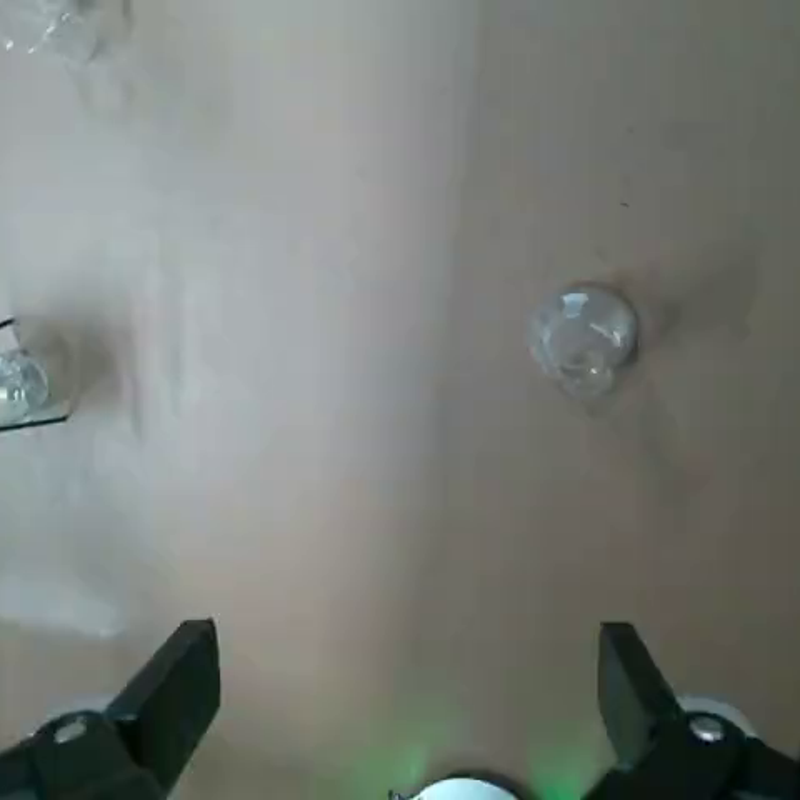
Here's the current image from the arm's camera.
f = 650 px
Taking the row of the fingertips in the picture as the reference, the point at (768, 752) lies below it.
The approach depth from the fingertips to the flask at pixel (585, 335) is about 42 centimeters.
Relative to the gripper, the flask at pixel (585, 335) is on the right.
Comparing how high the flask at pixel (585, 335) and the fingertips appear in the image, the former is higher.
